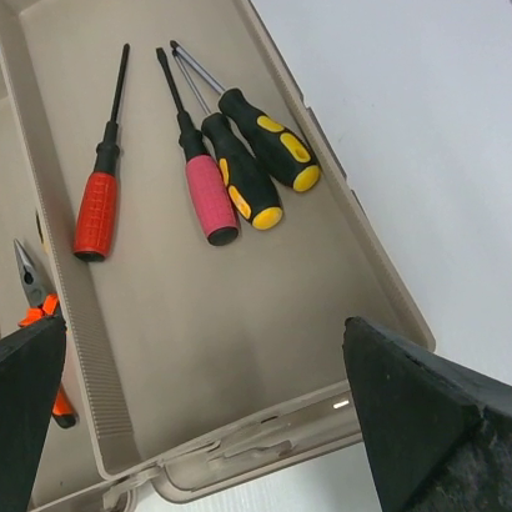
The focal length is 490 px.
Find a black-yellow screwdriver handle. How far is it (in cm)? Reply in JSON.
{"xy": [291, 162], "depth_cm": 26.6}
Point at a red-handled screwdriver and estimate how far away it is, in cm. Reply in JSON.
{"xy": [96, 212], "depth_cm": 30.3}
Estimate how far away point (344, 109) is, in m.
0.499
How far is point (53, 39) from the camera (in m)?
0.379
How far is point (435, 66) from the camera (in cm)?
48.3
